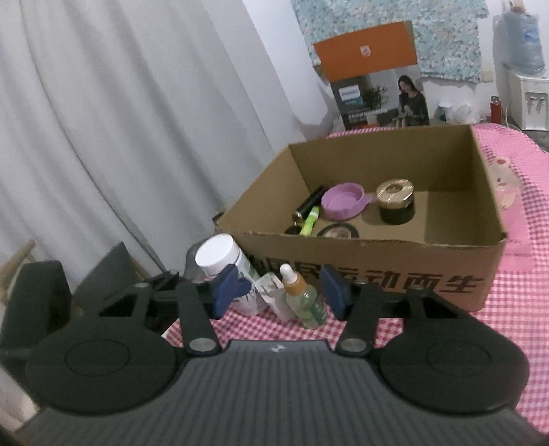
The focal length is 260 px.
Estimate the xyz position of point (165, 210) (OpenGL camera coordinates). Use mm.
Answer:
(-585, 13, -1231)

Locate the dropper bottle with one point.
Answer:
(304, 298)

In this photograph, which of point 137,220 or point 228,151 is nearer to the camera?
point 137,220

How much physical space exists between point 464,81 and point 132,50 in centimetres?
198.7

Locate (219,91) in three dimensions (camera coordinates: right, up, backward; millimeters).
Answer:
(-344, 700, -1342)

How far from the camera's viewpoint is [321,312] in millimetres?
268

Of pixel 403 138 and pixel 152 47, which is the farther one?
pixel 152 47

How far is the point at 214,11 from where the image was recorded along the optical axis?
116.6cm

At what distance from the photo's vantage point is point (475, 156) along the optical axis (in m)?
0.260

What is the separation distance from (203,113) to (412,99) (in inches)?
42.82

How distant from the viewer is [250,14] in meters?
1.154

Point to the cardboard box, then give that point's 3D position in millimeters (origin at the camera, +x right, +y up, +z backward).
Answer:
[377,260], at (88, -43, -215)

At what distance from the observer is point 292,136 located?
160.5cm

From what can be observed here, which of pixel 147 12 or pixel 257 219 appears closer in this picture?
pixel 257 219

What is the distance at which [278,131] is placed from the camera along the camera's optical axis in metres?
1.630

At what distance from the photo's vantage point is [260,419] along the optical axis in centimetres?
3.5

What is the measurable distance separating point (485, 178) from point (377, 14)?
5.534 ft

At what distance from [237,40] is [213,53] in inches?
6.52

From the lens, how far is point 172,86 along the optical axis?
114.9 centimetres
